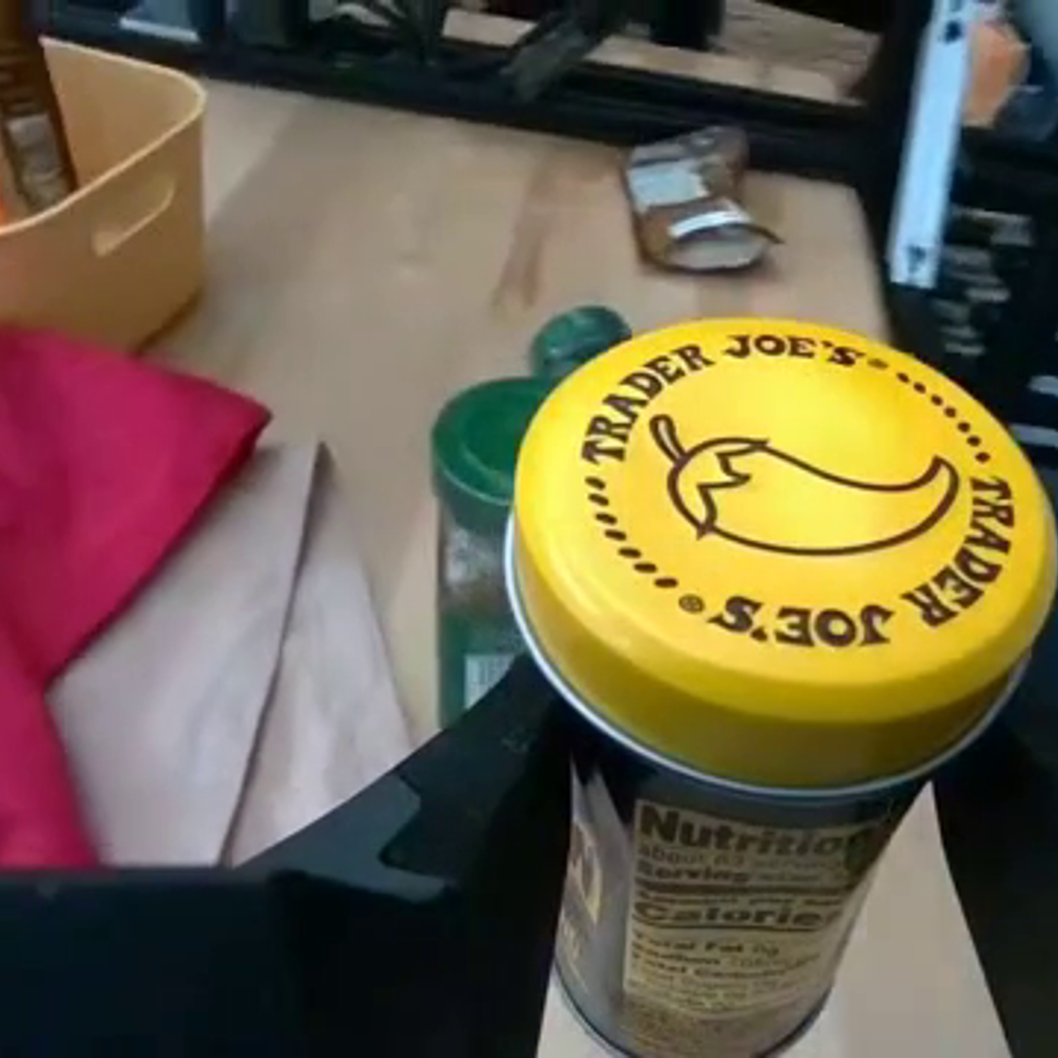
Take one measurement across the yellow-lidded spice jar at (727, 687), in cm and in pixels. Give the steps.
True size ≈ 3.6 cm
Edge pixels: (556, 687), (1015, 687)
Size in pixels = 1015 - 556 = 459 px
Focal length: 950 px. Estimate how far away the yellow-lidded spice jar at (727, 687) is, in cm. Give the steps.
Distance from the camera = focal length × true size / size in pixels = 950 × 3.6 / 459 = 7.5 cm
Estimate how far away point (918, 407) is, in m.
0.088
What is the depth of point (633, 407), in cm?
8.5
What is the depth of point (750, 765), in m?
0.072
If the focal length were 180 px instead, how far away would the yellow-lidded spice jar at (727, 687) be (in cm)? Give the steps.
Distance from the camera = focal length × true size / size in pixels = 180 × 3.6 / 459 = 1.4 cm
